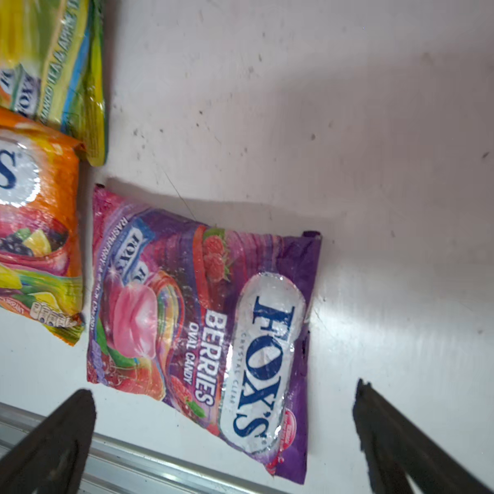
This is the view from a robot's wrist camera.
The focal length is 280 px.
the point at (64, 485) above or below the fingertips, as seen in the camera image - below
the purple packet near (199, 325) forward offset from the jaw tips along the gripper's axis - 0.05 meters
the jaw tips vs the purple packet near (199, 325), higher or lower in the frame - lower
